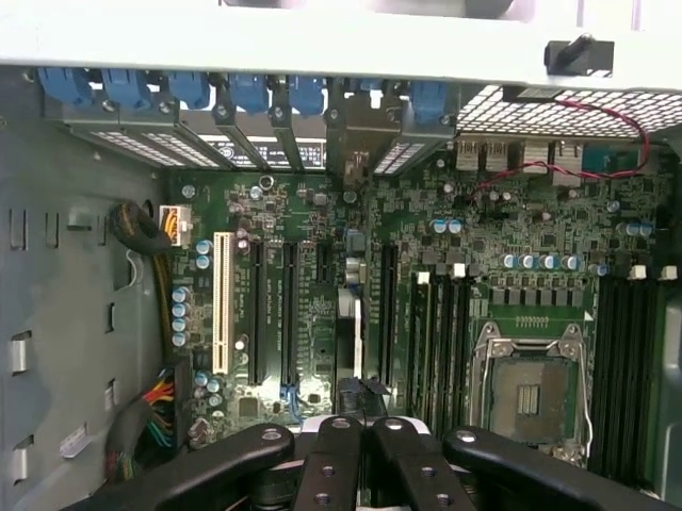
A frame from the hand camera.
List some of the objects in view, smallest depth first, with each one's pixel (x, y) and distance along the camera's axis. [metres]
- blue plastic clip: [71, 86], 0.138 m
- blue plastic clip: [129, 89], 0.138 m
- blue plastic clip: [248, 92], 0.138 m
- blue plastic clip: [193, 88], 0.139 m
- blue plastic clip: [305, 94], 0.140 m
- blue plastic clip: [427, 99], 0.142 m
- blue plastic clip: [366, 84], 0.144 m
- black cable bundle: [129, 223], 0.197 m
- beige PCI slot: [224, 243], 0.248 m
- black memory slot: [290, 250], 0.255 m
- black memory slot: [323, 250], 0.259 m
- black memory slot: [258, 291], 0.260 m
- black memory slot: [389, 252], 0.261 m
- black memory slot: [413, 322], 0.268 m
- black memory slot: [429, 358], 0.269 m
- green motherboard: [470, 302], 0.269 m
- black memory slot: [461, 351], 0.269 m
- black memory slot: [444, 391], 0.271 m
- black memory slot: [627, 310], 0.272 m

